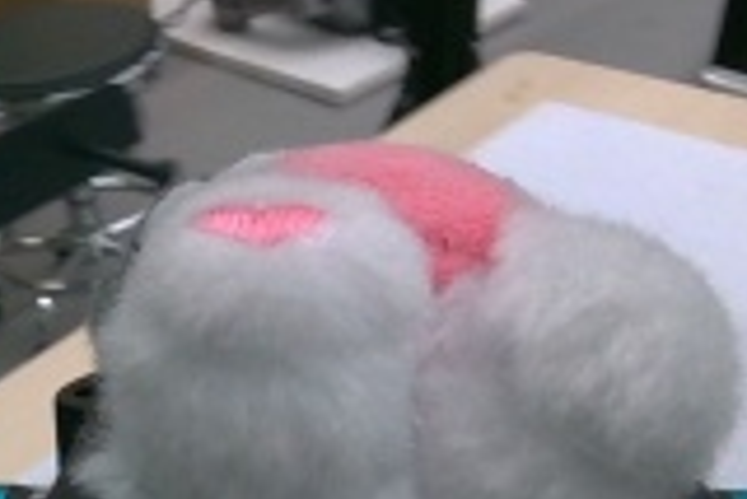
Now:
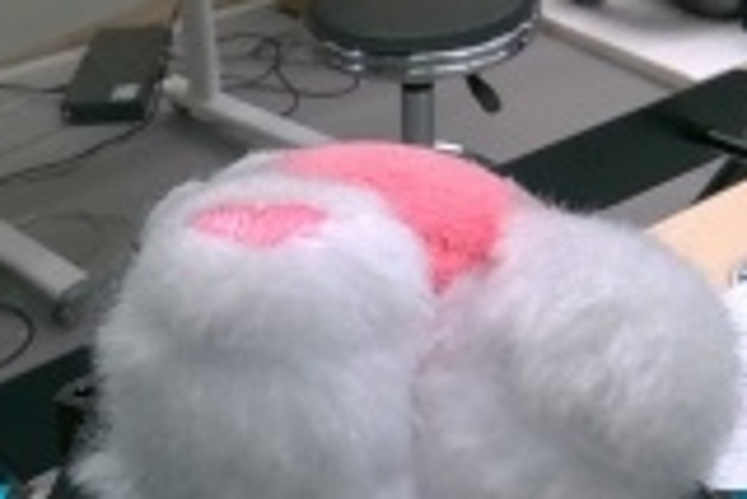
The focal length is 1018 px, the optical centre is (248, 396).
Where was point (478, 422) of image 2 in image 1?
moved
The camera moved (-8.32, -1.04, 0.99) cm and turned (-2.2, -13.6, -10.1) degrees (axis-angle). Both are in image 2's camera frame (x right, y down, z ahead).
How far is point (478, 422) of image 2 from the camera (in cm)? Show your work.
Same point in image 1: it moved, so can't triangulate
Estimated depth ≈ 7.6 cm
